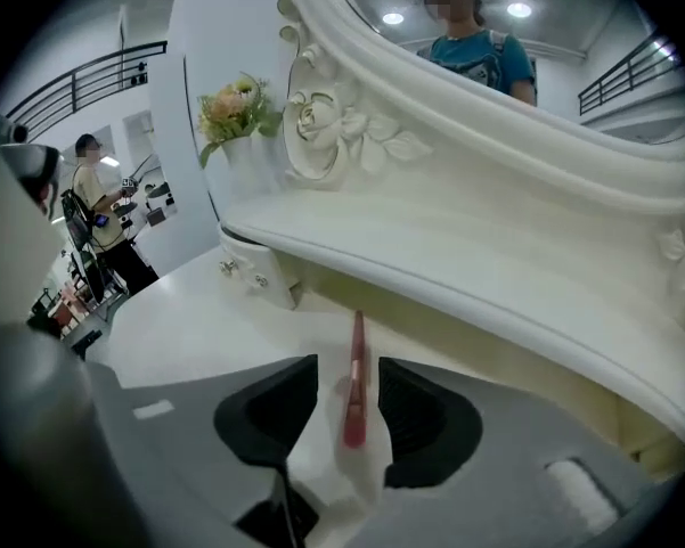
Need to know how much deeper the point at (377, 186) is than the point at (386, 427). Use mm. Leave out the unit.

88

Which lies at a shorter distance from the camera: the overhanging shelf at pixel (461, 274) or the point at (490, 370)?

overhanging shelf at pixel (461, 274)

The pink makeup stick at pixel (357, 336) vs the point at (356, 256): is the first one farther from the camera? True or false?

true

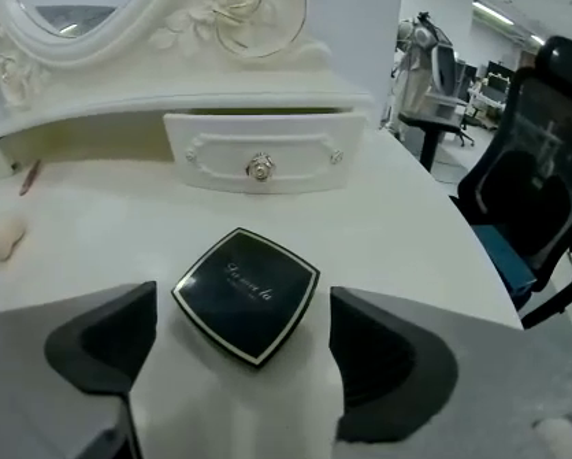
Need to know how much deeper the point at (271, 17) is than the point at (48, 234). Use mm. Leave out the unit.

41

Which lies at a shorter distance from the camera: the point at (182, 58) or the point at (330, 128)?

point at (330, 128)

The point at (65, 176) vs the raised drawer ledge at pixel (263, 155): is the first one farther from the camera? True or false?

true

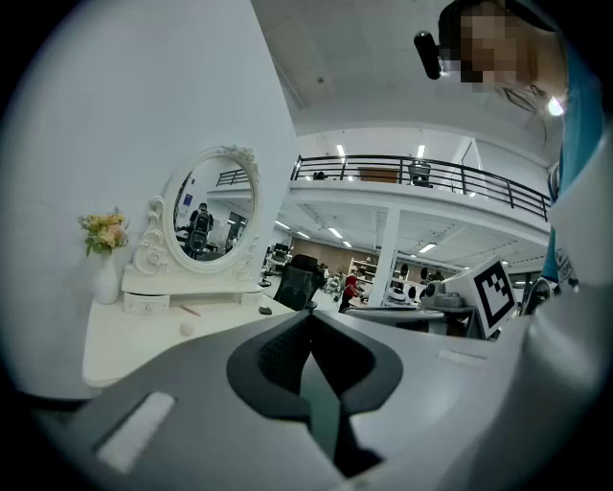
Need to know how much deeper the compact at pixel (265, 309) is than the puff at pixel (187, 328). Use mm. Leave out the unit.

377

Which lies at a shorter distance from the camera: the point at (302, 200) or the point at (417, 192)?

point at (417, 192)

The point at (331, 186) vs the point at (428, 191): is the first one farther from the camera? True or false?

true

